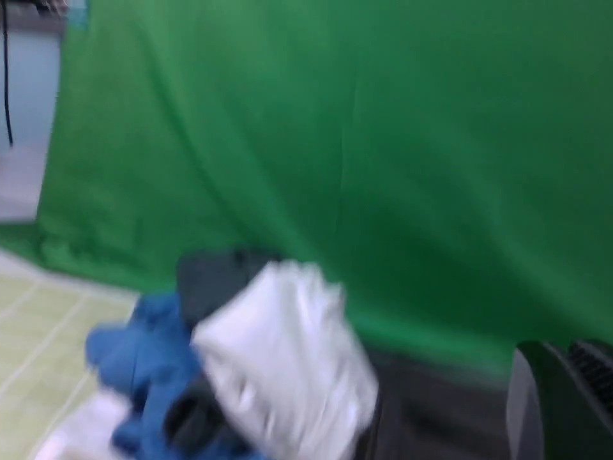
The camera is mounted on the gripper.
Operator: Could you check which is nearer to the camera, the spot at pixel x=521, y=188 or the spot at pixel x=571, y=413?
Robot: spot at pixel x=571, y=413
Operator: The spot at pixel x=218, y=39 from the spot at pixel x=521, y=188, distance, in meters?
Robot: 0.344
Operator: In this picture, how far from the camera is the spot at pixel x=105, y=126, in meters?
Robot: 0.632
Operator: What distance is the spot at pixel x=415, y=63 from the camera at, in meters?
Robot: 0.571
Operator: Work out which of the spot at pixel x=310, y=264 and the spot at pixel x=217, y=409 is closer to the camera.
Robot: spot at pixel x=217, y=409
Operator: How far is the spot at pixel x=217, y=409 to the spot at pixel x=105, y=126, in meters?
Robot: 0.385
Operator: Work out how far the spot at pixel x=218, y=39 is from the camera's viewpoint. Measure in meters.
Robot: 0.595
